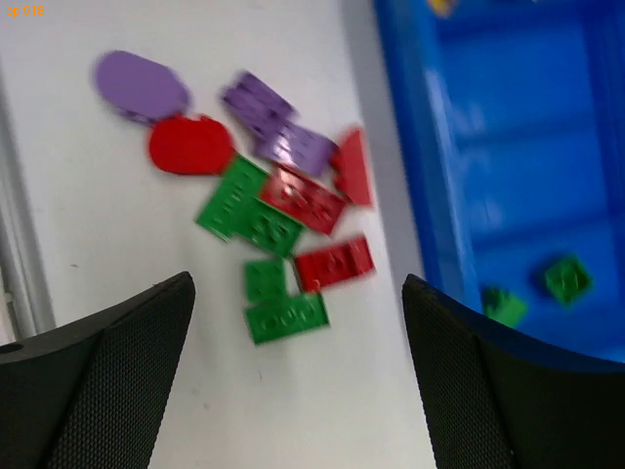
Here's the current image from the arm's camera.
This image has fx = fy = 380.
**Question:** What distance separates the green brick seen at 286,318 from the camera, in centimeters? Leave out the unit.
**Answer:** 31.2

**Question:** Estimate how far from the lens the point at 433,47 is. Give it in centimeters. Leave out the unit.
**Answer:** 22.9

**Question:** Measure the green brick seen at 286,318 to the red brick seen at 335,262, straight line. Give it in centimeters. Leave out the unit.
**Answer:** 6.2

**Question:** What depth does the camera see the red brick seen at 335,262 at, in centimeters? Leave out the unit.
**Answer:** 30.0

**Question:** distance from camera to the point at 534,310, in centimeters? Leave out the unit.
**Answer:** 32.9

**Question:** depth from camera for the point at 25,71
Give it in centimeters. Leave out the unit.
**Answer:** 29.4

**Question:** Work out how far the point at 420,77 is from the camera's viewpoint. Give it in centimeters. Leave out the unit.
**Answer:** 23.8

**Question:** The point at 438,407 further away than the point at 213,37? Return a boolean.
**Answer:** false

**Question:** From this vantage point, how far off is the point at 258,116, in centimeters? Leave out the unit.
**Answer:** 27.1

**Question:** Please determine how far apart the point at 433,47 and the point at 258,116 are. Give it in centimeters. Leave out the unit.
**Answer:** 12.2

